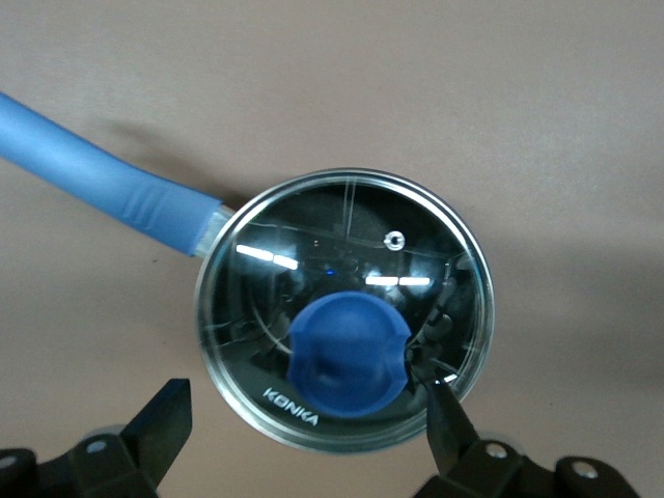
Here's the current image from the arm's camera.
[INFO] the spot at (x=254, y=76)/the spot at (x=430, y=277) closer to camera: the spot at (x=430, y=277)
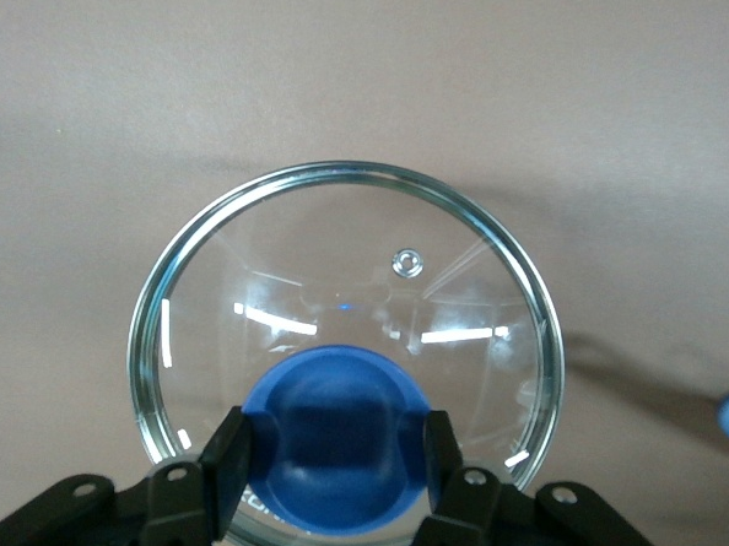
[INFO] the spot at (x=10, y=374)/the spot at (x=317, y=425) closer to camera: the spot at (x=317, y=425)
